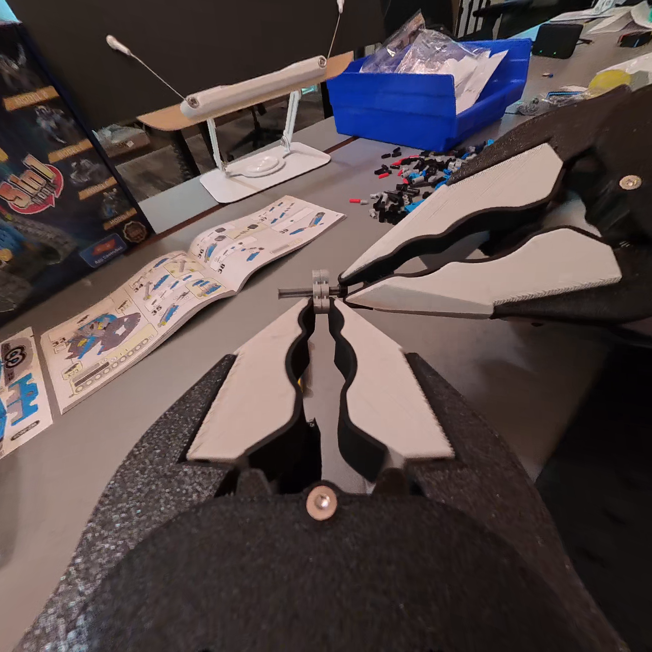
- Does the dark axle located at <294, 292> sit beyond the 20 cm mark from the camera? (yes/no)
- no
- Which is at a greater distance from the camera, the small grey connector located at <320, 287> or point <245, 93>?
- point <245, 93>
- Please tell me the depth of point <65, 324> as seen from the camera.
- 31 cm
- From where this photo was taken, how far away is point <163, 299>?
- 30 cm
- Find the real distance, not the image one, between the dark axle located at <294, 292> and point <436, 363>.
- 14 cm
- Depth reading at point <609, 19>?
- 87 cm
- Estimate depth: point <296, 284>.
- 30 cm
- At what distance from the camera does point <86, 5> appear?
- 29 cm
